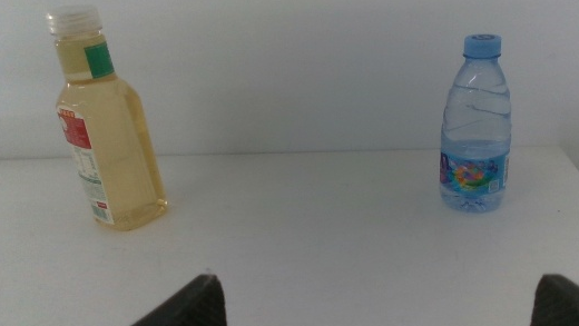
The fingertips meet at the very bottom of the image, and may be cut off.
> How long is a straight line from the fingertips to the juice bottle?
Roughly 406 millimetres
